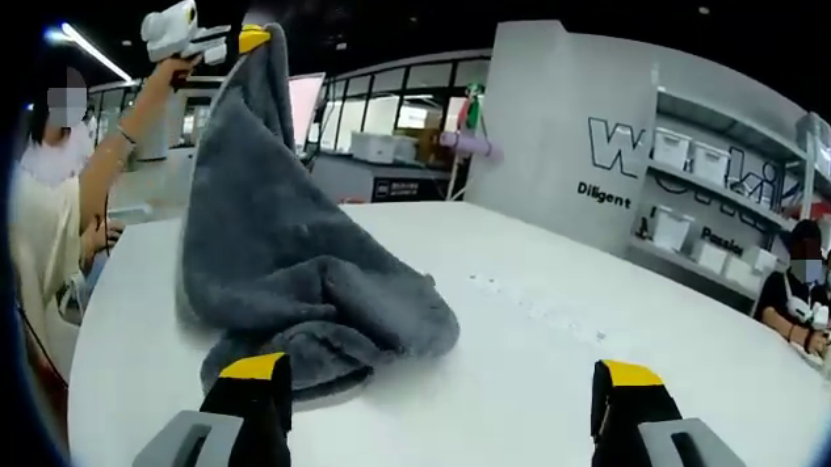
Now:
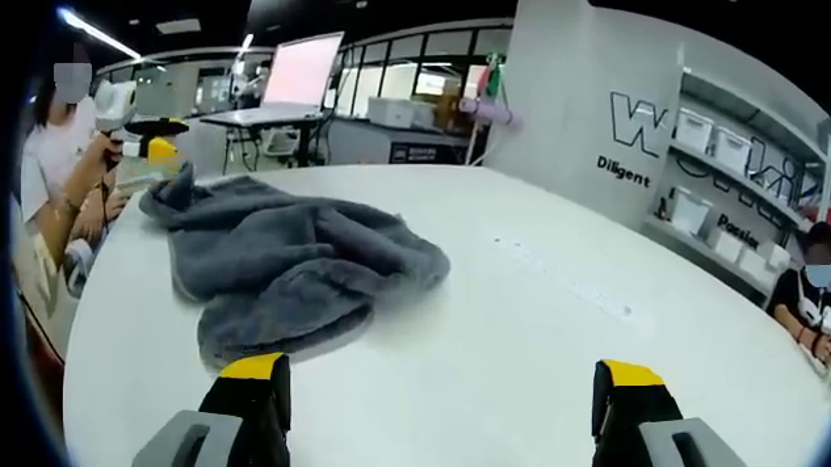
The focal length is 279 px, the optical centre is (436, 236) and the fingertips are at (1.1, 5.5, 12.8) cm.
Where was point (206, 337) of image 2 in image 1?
[209, 376]
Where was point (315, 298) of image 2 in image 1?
[313, 358]
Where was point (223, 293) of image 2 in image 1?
[226, 337]
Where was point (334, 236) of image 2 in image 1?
[340, 299]
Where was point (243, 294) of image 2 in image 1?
[246, 341]
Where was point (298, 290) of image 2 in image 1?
[298, 348]
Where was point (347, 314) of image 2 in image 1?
[343, 377]
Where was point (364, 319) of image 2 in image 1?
[362, 381]
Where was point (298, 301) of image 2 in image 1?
[297, 358]
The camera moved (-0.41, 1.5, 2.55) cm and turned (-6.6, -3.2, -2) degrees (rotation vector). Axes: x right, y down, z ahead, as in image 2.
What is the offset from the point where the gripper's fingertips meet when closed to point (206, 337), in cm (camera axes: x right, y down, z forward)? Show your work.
In image 1: (209, 376)
Lens distortion: too large to triangulate
Depth ≈ 13.7 cm
Right of the camera ≈ -16.3 cm
Down from the camera ≈ 7.2 cm
Offset = (right, down, depth) − fingertips = (-16.3, 7.2, 13.7) − (1.1, 5.5, 12.8) = (-17.4, 1.7, 0.9) cm
Between the fingers? no
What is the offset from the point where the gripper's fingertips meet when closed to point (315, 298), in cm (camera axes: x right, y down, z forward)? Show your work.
In image 1: (313, 358)
Lens distortion: too large to triangulate
Depth ≈ 19.1 cm
Right of the camera ≈ -9.0 cm
Down from the camera ≈ 4.7 cm
Offset = (right, down, depth) − fingertips = (-9.0, 4.7, 19.1) − (1.1, 5.5, 12.8) = (-10.1, -0.8, 6.3) cm
Between the fingers? no
